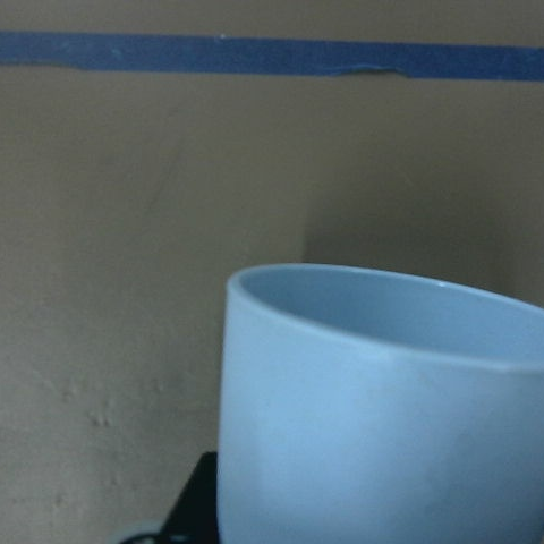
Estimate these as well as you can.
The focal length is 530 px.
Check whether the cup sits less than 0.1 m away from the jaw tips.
Yes
